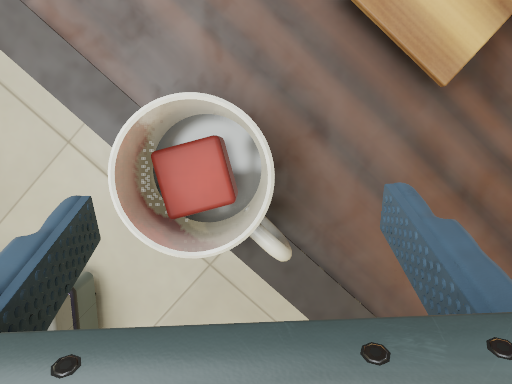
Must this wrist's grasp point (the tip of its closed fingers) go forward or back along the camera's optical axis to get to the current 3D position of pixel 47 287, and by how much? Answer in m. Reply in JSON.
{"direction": "back", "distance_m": 0.040}

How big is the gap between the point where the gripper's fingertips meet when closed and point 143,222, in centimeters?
12.7

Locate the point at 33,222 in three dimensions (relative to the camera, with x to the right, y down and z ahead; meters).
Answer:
(-0.601, 0.082, 1.132)

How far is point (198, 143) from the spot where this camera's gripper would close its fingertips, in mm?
136

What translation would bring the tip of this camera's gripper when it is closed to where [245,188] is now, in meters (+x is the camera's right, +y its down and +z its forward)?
(-0.002, -0.011, 0.179)

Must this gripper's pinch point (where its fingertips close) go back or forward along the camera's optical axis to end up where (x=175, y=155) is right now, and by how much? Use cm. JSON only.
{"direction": "forward", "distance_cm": 12.5}

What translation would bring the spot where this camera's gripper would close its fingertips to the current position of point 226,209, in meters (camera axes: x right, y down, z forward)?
(-0.018, 0.007, 0.180)

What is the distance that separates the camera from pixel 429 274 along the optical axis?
120 mm

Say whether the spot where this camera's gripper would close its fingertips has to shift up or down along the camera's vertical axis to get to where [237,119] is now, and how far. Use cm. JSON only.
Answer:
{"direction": "up", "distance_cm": 5.7}

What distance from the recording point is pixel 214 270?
115.1 centimetres

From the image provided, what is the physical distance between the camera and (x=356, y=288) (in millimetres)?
364

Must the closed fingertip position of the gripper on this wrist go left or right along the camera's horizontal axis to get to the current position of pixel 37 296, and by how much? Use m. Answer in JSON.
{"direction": "left", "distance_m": 0.055}

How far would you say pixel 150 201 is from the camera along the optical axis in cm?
31.0

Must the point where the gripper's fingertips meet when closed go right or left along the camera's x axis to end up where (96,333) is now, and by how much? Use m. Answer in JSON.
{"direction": "left", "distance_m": 0.022}

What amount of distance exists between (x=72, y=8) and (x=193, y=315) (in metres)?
0.963

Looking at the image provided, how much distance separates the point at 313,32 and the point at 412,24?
0.251 feet

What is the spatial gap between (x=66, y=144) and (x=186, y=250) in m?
0.980

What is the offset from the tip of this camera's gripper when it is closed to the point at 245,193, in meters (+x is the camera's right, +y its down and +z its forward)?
(-0.002, -0.007, 0.179)

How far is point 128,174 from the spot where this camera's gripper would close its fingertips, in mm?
139

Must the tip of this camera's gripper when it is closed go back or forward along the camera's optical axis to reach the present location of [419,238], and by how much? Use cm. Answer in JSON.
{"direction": "back", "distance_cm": 3.7}
